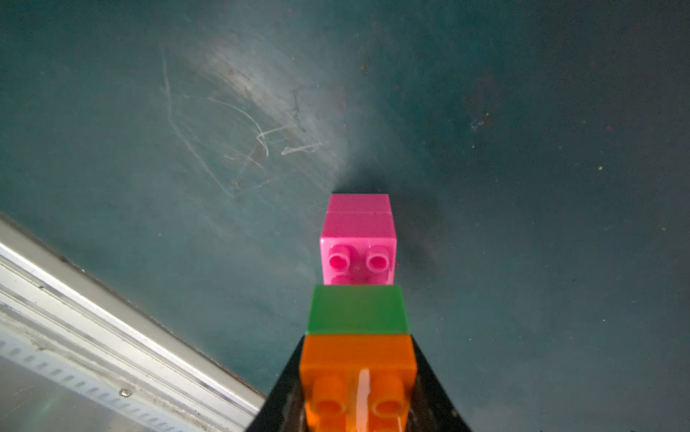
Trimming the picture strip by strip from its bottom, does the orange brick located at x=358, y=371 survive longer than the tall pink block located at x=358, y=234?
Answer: no
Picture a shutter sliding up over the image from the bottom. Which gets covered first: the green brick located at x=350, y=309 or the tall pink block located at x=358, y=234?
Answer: the green brick
